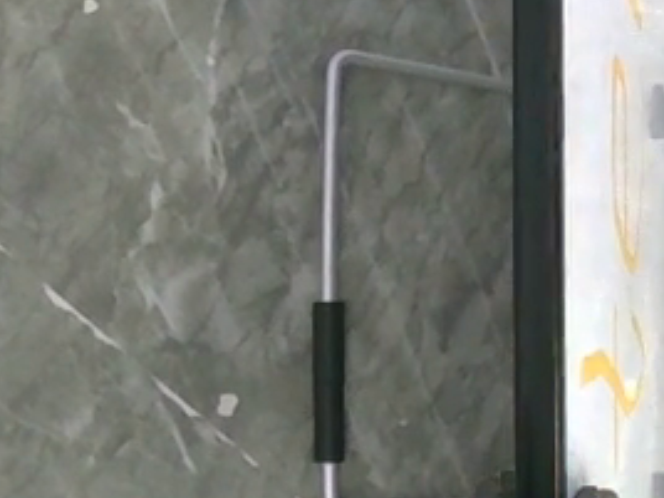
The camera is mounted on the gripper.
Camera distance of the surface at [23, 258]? 13 inches
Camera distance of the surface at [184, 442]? 13 inches
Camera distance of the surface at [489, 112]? 15 inches
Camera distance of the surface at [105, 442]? 13 inches
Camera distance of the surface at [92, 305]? 13 inches
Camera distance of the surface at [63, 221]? 13 inches
